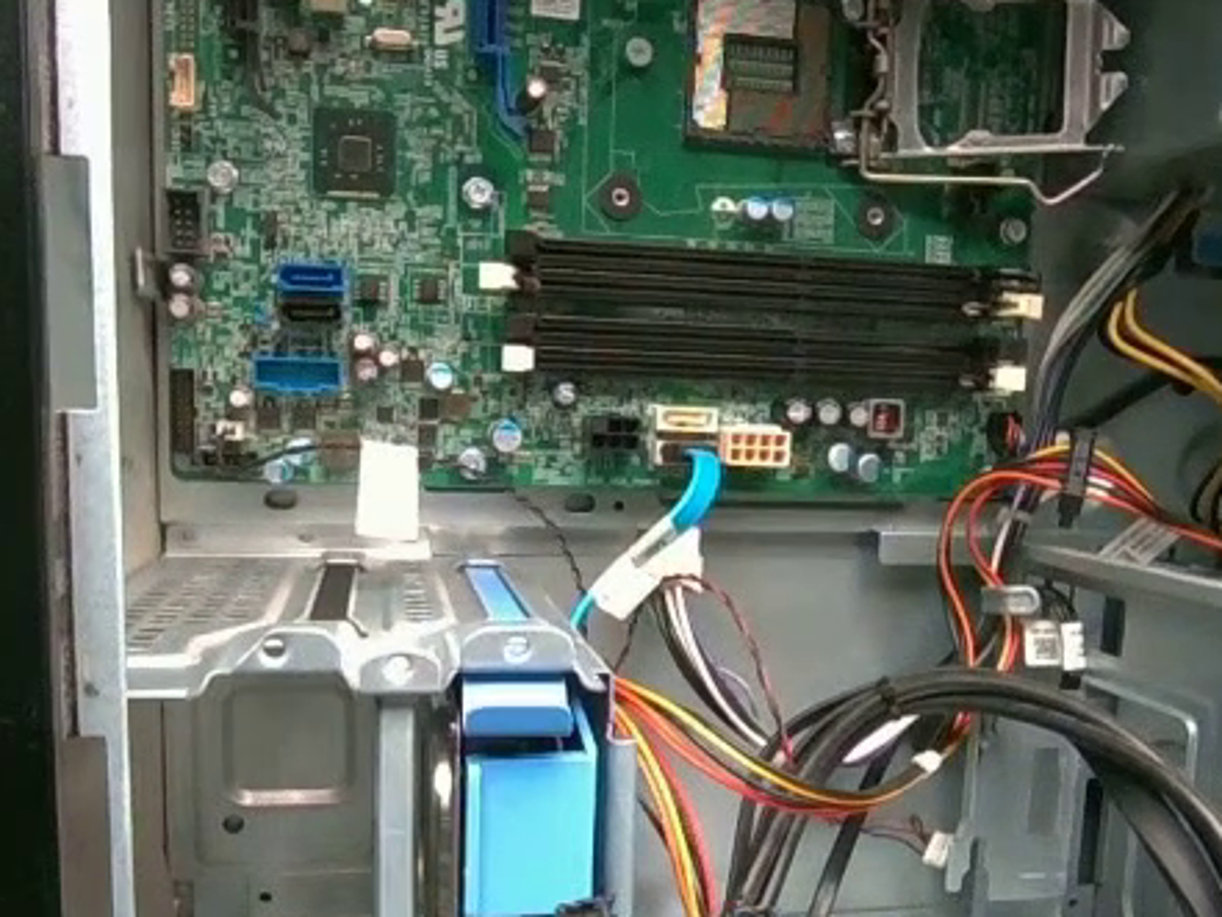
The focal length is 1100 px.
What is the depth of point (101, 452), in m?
0.15
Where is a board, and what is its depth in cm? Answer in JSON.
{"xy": [350, 142], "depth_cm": 28.9}
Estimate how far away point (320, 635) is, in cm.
16.5
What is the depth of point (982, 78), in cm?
31.4
